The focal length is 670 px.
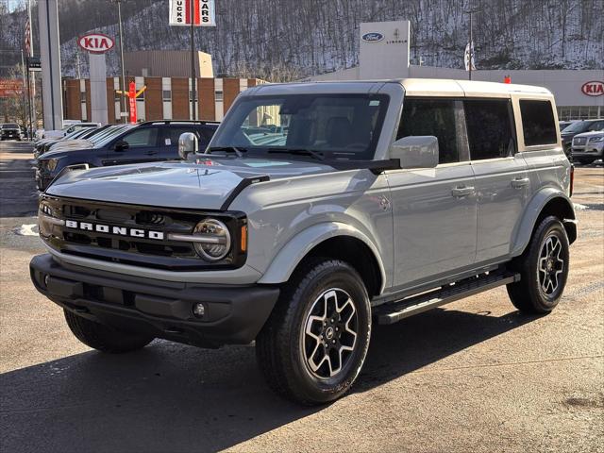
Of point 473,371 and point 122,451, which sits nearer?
point 122,451

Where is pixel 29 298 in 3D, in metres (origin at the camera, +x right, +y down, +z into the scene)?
(-2.75, 0.73, 6.74)

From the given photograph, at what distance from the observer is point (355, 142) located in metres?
4.77

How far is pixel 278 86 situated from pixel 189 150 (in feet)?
3.26

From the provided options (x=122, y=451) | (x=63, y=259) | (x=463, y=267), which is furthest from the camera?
(x=463, y=267)

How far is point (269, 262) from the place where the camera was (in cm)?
375

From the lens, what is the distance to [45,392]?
4367 mm

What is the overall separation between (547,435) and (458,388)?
774 millimetres

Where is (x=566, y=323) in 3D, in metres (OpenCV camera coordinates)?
(2.39, 0.87, 6.03)

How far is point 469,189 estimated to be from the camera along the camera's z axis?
204 inches

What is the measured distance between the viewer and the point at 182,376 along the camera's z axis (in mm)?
4691

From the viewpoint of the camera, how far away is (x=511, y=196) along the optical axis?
18.7ft

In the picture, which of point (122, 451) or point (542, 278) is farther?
point (542, 278)

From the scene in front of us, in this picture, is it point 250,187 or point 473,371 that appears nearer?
point 250,187

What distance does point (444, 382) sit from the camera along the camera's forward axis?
4617 millimetres

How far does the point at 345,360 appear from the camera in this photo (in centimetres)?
433

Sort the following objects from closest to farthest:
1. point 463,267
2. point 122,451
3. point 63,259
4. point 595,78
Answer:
point 122,451 → point 63,259 → point 463,267 → point 595,78

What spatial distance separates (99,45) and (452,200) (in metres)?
44.4

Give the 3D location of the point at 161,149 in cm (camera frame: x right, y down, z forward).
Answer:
(-285, -156, 1358)

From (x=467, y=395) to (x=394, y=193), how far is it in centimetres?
142

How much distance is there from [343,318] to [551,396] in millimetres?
1472

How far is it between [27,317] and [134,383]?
80.3 inches

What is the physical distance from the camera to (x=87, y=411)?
4.07m
